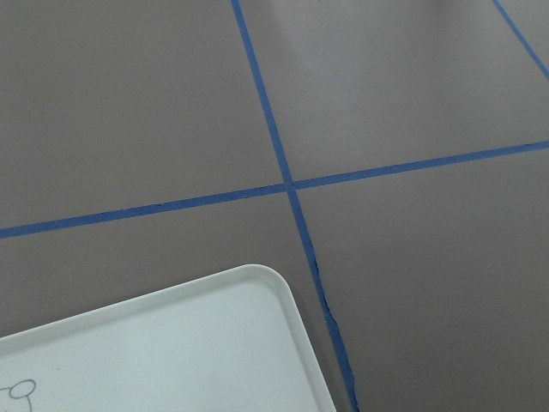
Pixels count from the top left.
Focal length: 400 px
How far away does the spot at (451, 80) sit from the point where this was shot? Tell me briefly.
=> Its depth is about 51.7 cm.
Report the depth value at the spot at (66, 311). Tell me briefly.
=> It's about 34.1 cm away.
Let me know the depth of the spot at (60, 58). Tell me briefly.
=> 46.4 cm from the camera.
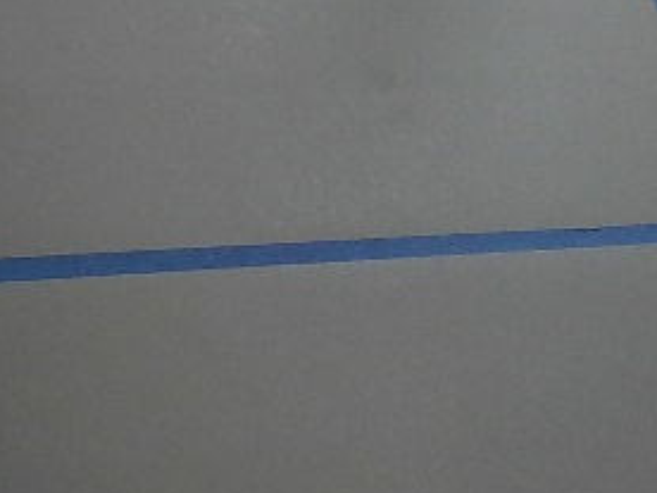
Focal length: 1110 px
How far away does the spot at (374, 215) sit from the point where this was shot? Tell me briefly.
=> Its depth is about 48.3 cm.
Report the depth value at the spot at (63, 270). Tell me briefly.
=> It's about 42.5 cm away.
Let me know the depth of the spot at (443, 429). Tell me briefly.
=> 44.7 cm from the camera.
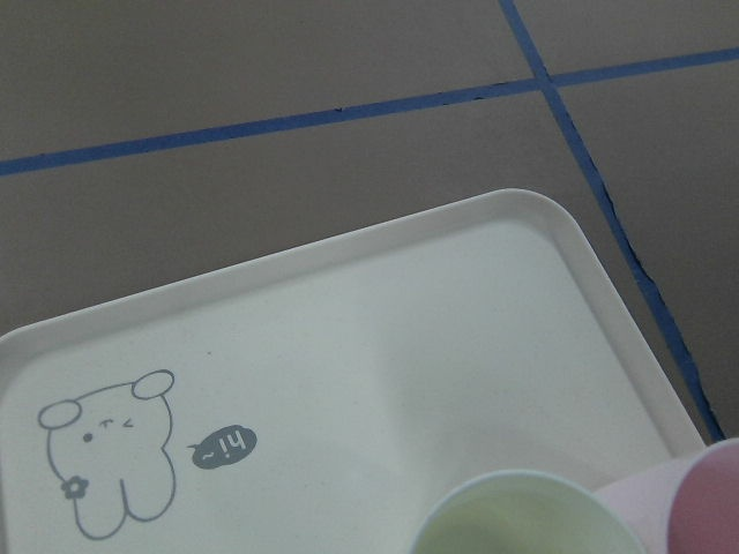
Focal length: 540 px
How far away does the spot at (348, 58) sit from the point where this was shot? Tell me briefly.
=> Its depth is about 33.9 cm.
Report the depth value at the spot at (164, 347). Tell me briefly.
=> It's about 25.4 cm away.
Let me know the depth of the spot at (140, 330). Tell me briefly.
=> 25.6 cm from the camera.
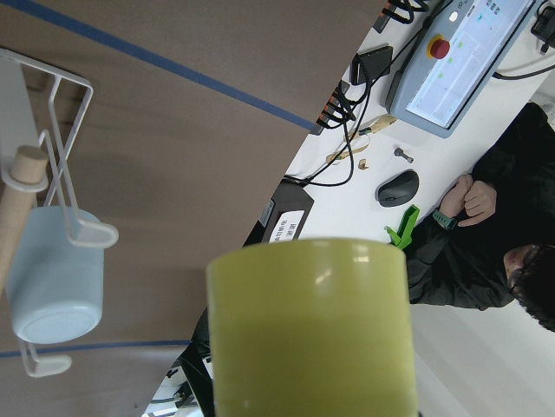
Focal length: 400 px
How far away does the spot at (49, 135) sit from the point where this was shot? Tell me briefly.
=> Its depth is about 35.3 cm.
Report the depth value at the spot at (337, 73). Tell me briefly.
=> It's about 47.8 cm away.
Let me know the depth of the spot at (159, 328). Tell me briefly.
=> 60.3 cm from the camera.
